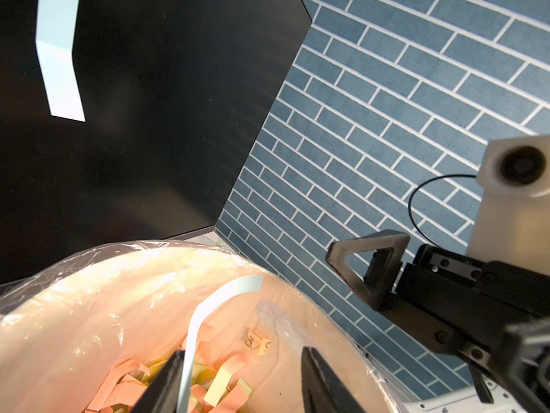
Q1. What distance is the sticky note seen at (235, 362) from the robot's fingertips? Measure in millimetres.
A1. 202 mm

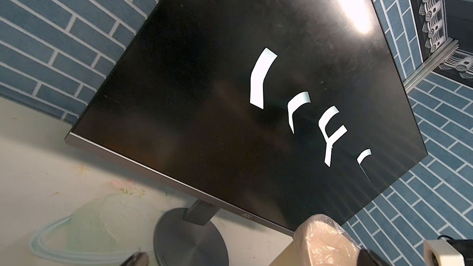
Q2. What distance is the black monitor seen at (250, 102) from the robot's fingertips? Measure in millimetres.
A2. 216 mm

